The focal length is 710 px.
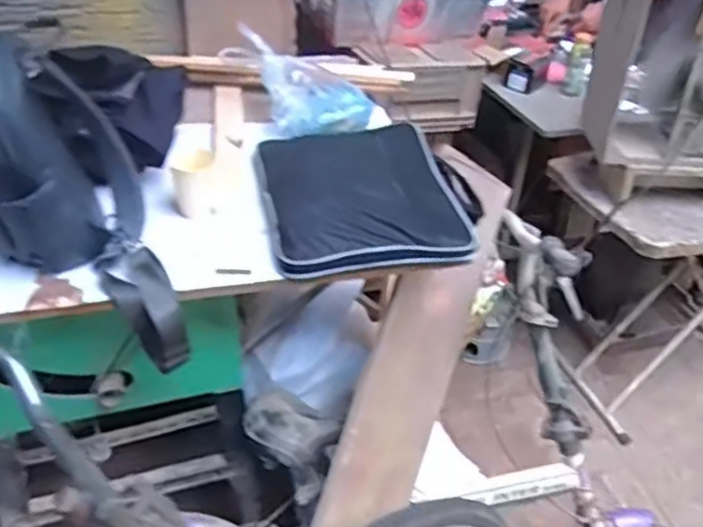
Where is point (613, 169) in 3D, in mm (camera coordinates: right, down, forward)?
(646, -232, 1767)

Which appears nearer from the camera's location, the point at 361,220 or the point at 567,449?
the point at 361,220

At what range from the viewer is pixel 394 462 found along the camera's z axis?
121.6cm

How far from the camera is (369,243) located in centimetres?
103.7

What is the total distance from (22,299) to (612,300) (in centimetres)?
206.5

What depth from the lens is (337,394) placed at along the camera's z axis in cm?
141.6

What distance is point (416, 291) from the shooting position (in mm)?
1223

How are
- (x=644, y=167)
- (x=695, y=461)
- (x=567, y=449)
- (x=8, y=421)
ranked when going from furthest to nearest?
1. (x=695, y=461)
2. (x=644, y=167)
3. (x=567, y=449)
4. (x=8, y=421)

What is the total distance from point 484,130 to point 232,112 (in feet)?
4.197

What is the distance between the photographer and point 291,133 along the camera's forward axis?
1.248 metres

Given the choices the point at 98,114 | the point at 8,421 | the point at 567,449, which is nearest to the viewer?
the point at 98,114

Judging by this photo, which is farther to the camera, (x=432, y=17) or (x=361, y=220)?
(x=432, y=17)

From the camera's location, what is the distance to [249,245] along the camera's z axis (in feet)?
3.447

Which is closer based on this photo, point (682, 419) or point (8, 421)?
point (8, 421)

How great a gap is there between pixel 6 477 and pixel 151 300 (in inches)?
20.67

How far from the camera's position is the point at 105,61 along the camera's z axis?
1.142m

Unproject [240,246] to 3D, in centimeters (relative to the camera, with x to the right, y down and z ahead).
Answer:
(-16.4, -2.5, 105.0)

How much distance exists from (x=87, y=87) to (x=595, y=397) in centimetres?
167.3

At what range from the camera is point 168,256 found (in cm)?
102.5

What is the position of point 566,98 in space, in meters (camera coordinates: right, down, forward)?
(0.635, -0.489, 2.111)

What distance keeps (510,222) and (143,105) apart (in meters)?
0.694

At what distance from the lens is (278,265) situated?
1.012 metres

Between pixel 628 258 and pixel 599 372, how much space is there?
19.86 inches
